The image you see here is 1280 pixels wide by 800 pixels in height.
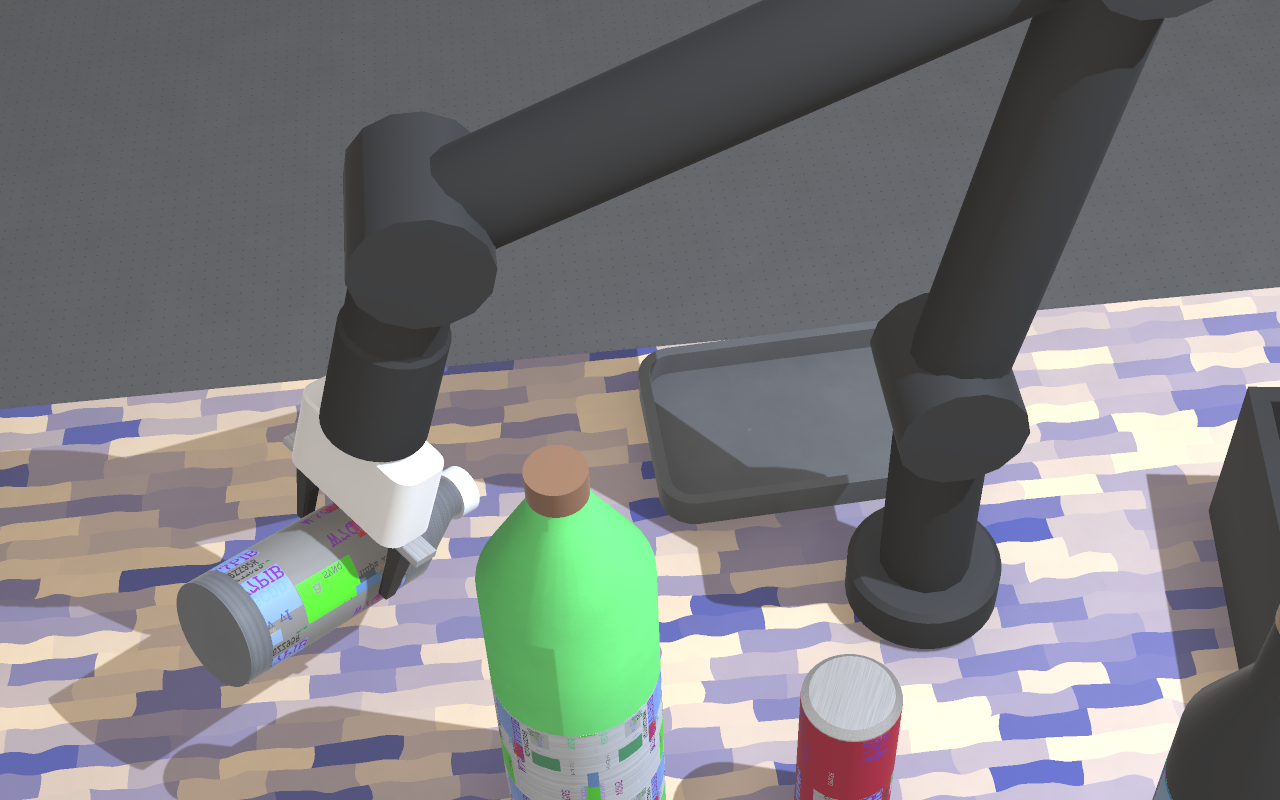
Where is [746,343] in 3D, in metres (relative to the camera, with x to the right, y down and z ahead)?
(0.073, -0.039, 1.290)

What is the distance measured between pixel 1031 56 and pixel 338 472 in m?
0.43

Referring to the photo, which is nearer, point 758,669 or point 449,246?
point 449,246

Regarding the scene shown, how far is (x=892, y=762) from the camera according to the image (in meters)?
1.00

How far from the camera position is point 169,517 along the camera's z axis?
123.2 centimetres

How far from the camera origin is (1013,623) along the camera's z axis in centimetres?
115.6

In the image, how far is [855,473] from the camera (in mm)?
1211

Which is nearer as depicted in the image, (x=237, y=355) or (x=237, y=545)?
(x=237, y=545)

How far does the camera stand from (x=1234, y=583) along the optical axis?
1142 mm

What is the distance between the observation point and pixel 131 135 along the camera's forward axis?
2441mm

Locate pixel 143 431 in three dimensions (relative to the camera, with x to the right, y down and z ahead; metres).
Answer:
(-0.340, 0.022, 1.282)

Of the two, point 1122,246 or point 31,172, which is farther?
point 31,172

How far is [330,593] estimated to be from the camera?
1.04 metres

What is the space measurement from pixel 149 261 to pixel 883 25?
1.63 m

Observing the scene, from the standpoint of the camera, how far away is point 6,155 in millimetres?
2422

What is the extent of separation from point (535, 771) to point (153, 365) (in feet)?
4.33

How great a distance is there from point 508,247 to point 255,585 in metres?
1.30
